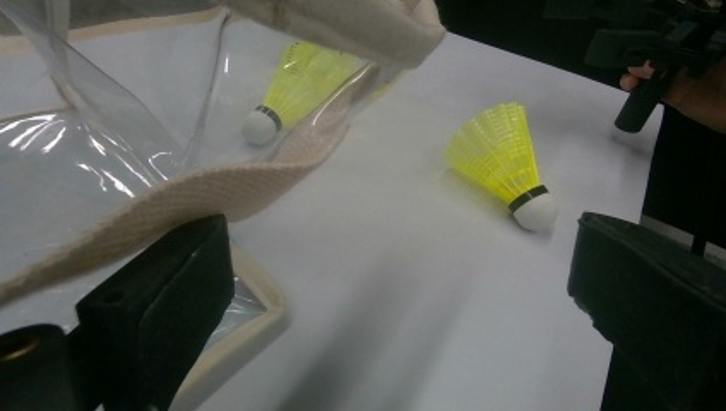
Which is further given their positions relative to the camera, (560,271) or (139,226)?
(560,271)

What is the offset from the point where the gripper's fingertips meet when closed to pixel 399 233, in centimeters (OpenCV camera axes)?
(1.2, 1.0, 11.3)

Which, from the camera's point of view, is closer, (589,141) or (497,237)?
(497,237)

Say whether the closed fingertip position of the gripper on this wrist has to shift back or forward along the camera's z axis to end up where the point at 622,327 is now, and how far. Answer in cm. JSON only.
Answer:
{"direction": "back", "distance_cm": 3.8}

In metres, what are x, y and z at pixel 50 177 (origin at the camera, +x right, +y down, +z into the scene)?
(-0.184, -0.017, 0.217)

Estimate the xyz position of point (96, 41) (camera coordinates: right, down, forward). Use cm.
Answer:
(-25.9, -15.9, 35.8)

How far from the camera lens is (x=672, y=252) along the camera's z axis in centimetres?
7.2

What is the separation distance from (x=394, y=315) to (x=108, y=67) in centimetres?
33.0

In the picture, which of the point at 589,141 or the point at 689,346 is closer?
the point at 689,346

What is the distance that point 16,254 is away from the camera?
176 millimetres

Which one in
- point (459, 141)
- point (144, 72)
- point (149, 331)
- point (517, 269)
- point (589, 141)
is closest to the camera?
point (149, 331)

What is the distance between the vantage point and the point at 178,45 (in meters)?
0.382

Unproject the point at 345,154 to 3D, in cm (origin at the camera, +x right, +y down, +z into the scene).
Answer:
(-1.4, -3.8, 28.1)

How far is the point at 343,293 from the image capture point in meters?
0.188

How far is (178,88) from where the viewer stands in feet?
1.048

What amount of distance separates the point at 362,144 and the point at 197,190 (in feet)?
0.750

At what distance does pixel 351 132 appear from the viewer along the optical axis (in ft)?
0.998

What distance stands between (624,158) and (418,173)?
0.220 m

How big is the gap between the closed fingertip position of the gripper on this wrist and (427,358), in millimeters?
85

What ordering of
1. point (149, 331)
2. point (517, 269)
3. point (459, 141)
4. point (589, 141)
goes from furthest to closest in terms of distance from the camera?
point (589, 141), point (459, 141), point (517, 269), point (149, 331)

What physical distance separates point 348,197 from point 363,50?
172 mm

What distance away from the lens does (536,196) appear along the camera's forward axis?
232mm

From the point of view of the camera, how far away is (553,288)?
0.212 m

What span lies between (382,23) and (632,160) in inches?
14.84

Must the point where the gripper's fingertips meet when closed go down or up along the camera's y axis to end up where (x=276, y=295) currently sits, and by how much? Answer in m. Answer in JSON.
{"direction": "down", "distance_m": 0.036}

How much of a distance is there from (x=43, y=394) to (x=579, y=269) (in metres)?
0.102

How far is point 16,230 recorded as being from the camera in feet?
0.610
